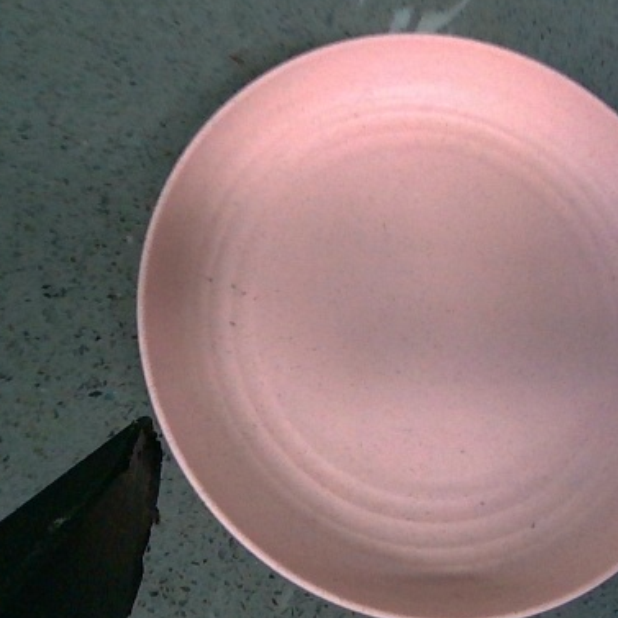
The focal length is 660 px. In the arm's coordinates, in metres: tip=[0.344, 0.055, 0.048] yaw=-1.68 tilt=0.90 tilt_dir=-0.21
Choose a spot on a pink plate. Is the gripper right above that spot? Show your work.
Pink plate: pixel (431, 320)
Spot straight below the gripper: (337, 509)
Gap right in the picture ≈ 0.035 m
Gap up in the picture ≈ 0.074 m
Picture right, in the arm's axes = (cos(yaw), sin(yaw)) = (cos(-1.68), sin(-1.68)) = (-0.109, -0.994)
Picture up, in the arm's axes = (-sin(yaw), cos(yaw)) = (0.994, -0.109)
Move = gap right × picture right + gap up × picture up = 0.035 × (-0.109, -0.994) + 0.074 × (0.994, -0.109) = (0.070, -0.043) m
New position = tip + move = (0.344, 0.055) + (0.070, -0.043) = (0.414, 0.012) m
Distance to move = √(0.070² + (-0.043)²) = 0.082 m
Lined up (within 0.02 m)? 0.082 ≥ 0.02, so no
